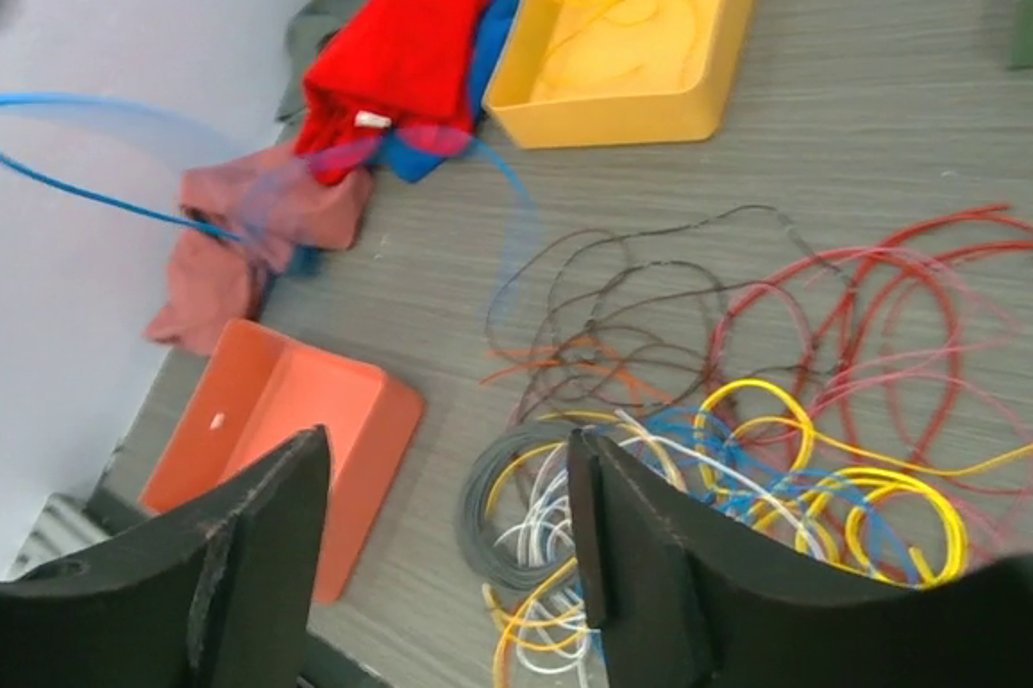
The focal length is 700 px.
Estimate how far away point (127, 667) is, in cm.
6.1
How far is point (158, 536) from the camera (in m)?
0.09
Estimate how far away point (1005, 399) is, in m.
0.37
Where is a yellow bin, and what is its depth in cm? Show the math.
Pixel: (629, 29)
Endpoints: (508, 41), (742, 41)
Size in pixels = 742 - 508 = 234 px
Physical size ~ 19.0 cm
Depth = focal length * physical size / size in pixels = 700 * 19.0 / 234 = 56.8 cm
